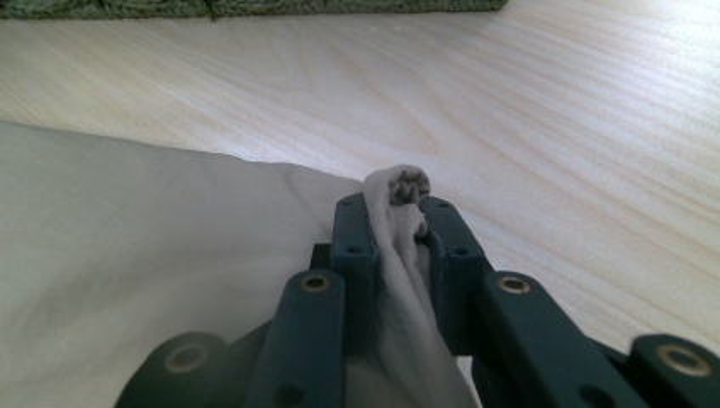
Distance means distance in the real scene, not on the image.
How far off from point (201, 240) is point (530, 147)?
0.119 m

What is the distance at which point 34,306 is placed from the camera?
99mm

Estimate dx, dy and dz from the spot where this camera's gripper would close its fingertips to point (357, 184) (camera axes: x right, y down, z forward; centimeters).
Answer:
(-0.9, -1.2, 0.3)

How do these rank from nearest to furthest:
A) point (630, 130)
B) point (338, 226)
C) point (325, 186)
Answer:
point (338, 226) → point (325, 186) → point (630, 130)

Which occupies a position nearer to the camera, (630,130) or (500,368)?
(500,368)

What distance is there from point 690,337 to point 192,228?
0.152m

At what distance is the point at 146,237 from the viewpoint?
11.0cm

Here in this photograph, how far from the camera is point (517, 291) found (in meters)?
0.068

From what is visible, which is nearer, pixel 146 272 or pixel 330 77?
pixel 146 272

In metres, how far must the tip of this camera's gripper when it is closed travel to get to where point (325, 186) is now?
0.023

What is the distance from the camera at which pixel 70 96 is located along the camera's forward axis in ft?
0.510

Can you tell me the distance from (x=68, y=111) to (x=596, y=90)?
216mm

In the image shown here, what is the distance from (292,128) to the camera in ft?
0.476

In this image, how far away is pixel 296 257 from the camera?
102 mm

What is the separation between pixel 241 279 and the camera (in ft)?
0.336

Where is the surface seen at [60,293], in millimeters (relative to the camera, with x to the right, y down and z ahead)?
(-83, 25, 102)

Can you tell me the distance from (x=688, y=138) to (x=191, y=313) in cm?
18.0

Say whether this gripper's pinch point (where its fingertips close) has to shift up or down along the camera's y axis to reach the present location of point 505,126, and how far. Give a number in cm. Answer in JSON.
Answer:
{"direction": "up", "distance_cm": 3.6}

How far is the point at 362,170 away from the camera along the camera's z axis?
0.446 ft

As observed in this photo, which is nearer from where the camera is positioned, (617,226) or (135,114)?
(617,226)

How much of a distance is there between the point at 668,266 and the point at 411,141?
93 mm

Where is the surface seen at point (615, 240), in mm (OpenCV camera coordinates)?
(85, 12, 122)

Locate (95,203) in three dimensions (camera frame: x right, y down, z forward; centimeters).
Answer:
(-8.7, 0.0, 12.1)

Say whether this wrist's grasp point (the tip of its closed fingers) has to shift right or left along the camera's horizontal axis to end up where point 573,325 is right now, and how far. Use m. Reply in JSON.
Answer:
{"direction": "right", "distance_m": 0.025}

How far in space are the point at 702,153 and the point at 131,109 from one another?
0.724ft

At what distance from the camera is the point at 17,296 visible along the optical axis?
101 mm

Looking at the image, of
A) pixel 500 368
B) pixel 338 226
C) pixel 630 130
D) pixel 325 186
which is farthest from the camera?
pixel 630 130
